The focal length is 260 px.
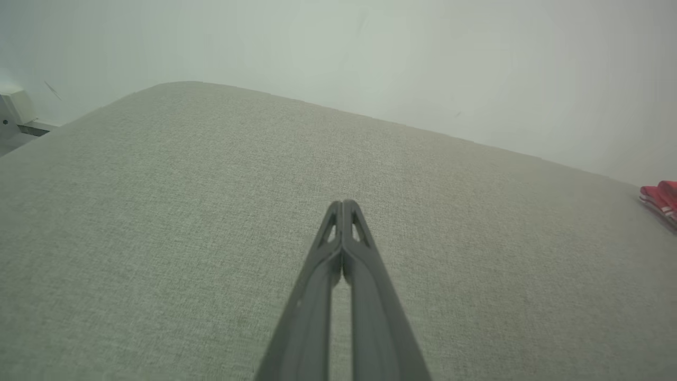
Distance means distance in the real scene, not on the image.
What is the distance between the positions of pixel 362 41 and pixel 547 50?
0.391 m

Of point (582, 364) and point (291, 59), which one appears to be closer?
point (582, 364)

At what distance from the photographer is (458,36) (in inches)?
20.43

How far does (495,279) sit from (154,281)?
0.852 feet

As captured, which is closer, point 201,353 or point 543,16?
point 201,353

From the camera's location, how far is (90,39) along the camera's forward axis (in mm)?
570

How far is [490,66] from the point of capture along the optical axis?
546mm

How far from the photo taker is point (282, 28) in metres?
0.536

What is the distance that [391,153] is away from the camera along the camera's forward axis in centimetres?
33.9

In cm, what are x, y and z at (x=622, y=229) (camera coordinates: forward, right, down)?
(31.3, 36.7, 3.6)

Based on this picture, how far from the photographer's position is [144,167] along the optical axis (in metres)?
0.239

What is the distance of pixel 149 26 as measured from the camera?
547mm

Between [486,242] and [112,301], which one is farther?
[486,242]

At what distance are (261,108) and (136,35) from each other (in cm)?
45.4

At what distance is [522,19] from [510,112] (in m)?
0.192

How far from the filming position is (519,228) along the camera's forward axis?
269 mm

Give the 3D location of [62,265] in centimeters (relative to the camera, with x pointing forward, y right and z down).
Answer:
(16.0, -18.2, 4.3)
